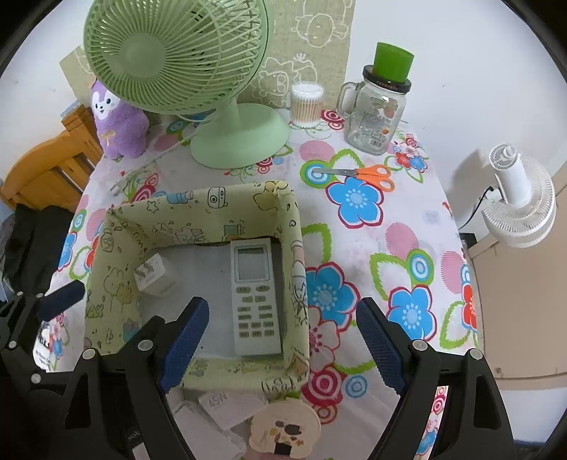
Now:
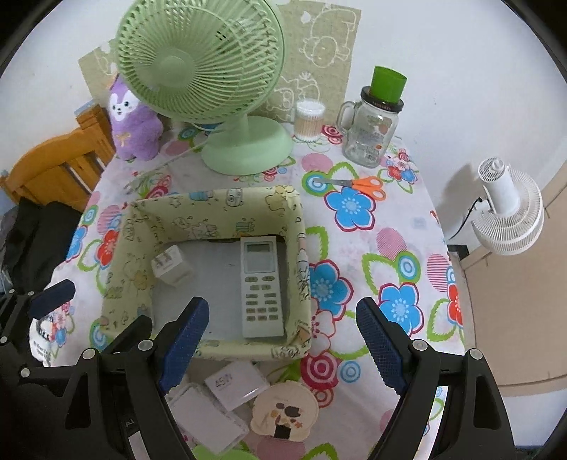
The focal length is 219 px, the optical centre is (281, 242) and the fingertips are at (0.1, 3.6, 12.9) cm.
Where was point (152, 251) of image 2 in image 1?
[137, 260]
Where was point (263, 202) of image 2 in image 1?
[251, 202]
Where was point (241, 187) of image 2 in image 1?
[228, 184]
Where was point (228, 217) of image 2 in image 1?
[214, 219]
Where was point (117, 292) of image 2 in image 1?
[98, 310]
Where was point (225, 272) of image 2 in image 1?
[216, 280]
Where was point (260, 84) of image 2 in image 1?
[243, 63]
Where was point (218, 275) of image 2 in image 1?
[209, 283]
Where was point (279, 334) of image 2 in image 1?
[276, 352]
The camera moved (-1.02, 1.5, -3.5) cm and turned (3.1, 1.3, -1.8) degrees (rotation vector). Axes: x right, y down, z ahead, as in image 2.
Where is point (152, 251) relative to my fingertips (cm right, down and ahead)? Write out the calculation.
Match in image 1: (137, 260)
Lens distortion: too large to triangulate
Depth ≈ 24.2 cm
Right of the camera ≈ -16.3 cm
Down from the camera ≈ 1.2 cm
Offset = (right, down, depth) − fingertips = (-16.3, 1.2, 24.2) − (0.1, 3.6, 12.9) = (-16.4, -2.4, 11.3) cm
Would the fingertips close on that exact spot? no
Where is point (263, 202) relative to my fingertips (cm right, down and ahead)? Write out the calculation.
Match in image 1: (251, 202)
Lens distortion: small
Corrected for the turn = (251, 202) rotated by (-3.1, -1.3, 1.8) degrees = (247, 213)
Parallax in x = 247 − 263 = -16 px
Pixels from centre = 247 − 281 = -34 px
Depth = (focal length × move right − pixels from centre × move ahead) ÷ parallax = (219 × (-1.02) − (-34) × (-3.5)) ÷ (-16) = (-223.38 − 119) ÷ (-16) = -342.38 ÷ (-16) = 21.4 cm
Right of the camera = (x − centre x) × depth ÷ focal length = (263 − 281) × 21.4 ÷ 219 = -1.8 cm
Down from the camera = (y − centre y) × depth ÷ focal length = (202 − 242) × 21.4 ÷ 219 = -3.9 cm
Offset = (right, down, depth) − fingertips = (-1.8, -3.9, 21.4) − (0.1, 3.6, 12.9) = (-1.9, -7.5, 8.5) cm
Would the fingertips close on that exact spot? no
